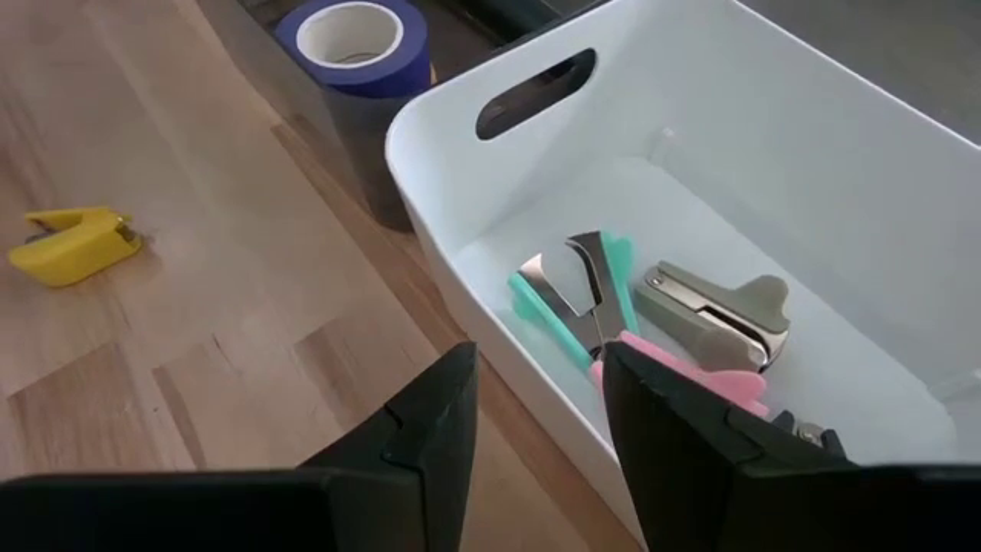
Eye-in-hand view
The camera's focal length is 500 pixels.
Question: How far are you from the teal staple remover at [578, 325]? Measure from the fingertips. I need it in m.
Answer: Distance is 0.071 meters.

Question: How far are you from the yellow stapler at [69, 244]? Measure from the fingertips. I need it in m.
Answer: Distance is 0.201 meters.

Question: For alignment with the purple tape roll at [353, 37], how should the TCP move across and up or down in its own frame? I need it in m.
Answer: The gripper should go 0.076 meters left and 0.077 meters up.

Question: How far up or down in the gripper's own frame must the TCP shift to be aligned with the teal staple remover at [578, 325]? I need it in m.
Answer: It's 0.024 meters down in the gripper's frame.

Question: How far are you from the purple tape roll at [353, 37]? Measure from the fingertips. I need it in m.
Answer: Distance is 0.180 meters.

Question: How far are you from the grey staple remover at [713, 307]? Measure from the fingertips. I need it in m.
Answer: Distance is 0.094 meters.

